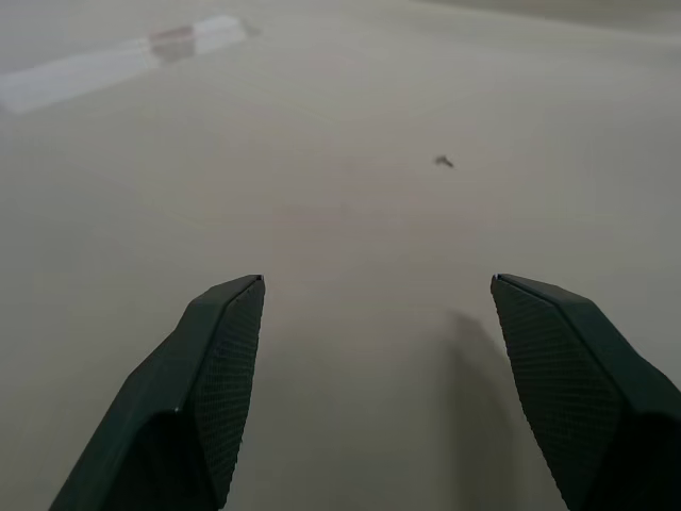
Work out whether the spot at pixel 419,351 or the spot at pixel 225,473 is the more distant one. spot at pixel 419,351
Give the depth of the spot at pixel 162,368 relative to the camera. I need it in m. Digits only. 0.063
how much farther is the spot at pixel 503,345 compared to the spot at pixel 246,330
I need it in m. Digits only. 0.021
How far off is the spot at pixel 564,437 from whoever took this picture? I need it in m. Digits only. 0.070
depth of the spot at pixel 412,417
I need it in m. Digits only. 0.089
What is the Euclidean distance between the spot at pixel 246,330 and the spot at pixel 419,351? I need it in m. Digits only. 0.042
